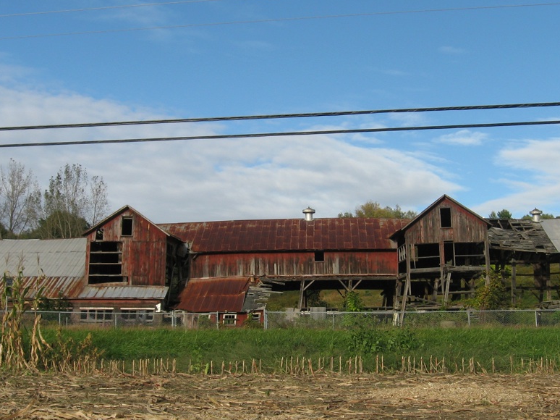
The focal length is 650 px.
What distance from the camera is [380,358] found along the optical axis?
2029 centimetres

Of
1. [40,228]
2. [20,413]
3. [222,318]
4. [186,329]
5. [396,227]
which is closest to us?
[20,413]

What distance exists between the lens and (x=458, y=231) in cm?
4041

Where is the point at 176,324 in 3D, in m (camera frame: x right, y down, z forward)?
(-4.86, 5.39, 30.58)

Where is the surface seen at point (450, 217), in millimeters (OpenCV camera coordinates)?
(10807, 492, 40807)

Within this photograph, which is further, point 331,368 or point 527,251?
point 527,251

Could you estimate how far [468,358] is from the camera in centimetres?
2111

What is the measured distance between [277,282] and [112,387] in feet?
98.0

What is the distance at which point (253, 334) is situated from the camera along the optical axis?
25224 mm

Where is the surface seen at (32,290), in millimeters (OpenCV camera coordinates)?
(-15441, 5058, 40738)

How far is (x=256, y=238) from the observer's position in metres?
44.5

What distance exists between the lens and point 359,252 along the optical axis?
4345 cm

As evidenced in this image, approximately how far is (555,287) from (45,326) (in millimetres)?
33704

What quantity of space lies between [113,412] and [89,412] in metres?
0.38

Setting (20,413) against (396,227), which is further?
(396,227)

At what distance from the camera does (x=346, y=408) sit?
10945 mm

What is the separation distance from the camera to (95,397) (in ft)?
39.0

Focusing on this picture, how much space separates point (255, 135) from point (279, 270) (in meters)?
30.7

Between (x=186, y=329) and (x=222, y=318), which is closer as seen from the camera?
(x=186, y=329)

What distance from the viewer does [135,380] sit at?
49.0ft

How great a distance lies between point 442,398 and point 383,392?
4.47 ft

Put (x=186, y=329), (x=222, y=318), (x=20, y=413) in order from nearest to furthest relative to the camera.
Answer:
1. (x=20, y=413)
2. (x=186, y=329)
3. (x=222, y=318)

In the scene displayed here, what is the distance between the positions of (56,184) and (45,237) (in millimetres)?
6061
